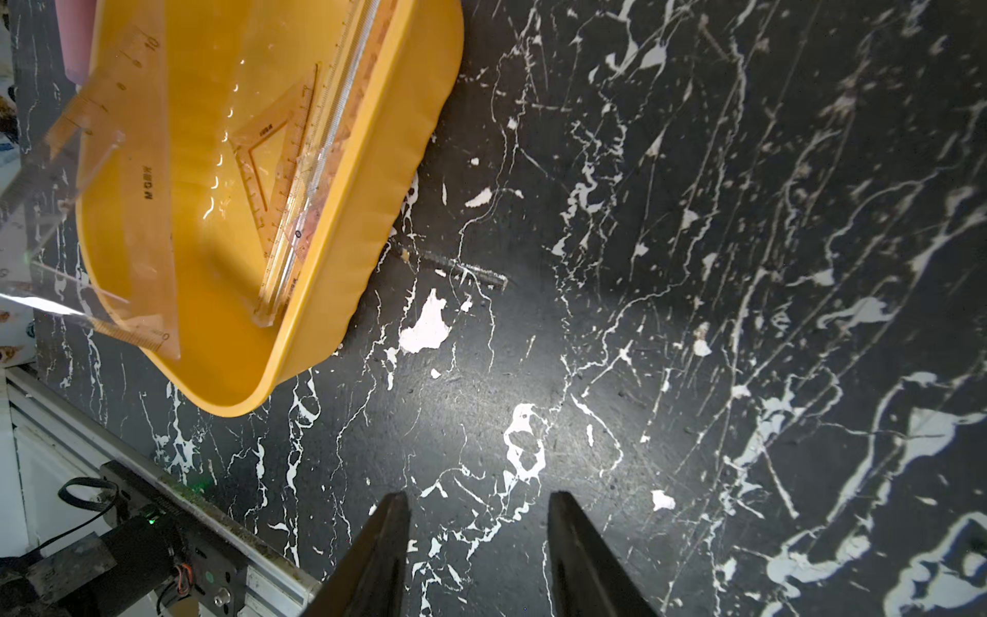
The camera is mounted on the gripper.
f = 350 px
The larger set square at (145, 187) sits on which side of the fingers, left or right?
left
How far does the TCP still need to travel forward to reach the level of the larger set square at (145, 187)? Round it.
15 cm
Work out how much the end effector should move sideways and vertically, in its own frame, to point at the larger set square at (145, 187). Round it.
20 cm to the left; 6 cm up
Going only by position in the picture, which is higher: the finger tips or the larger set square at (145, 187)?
the larger set square at (145, 187)
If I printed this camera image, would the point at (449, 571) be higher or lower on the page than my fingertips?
lower
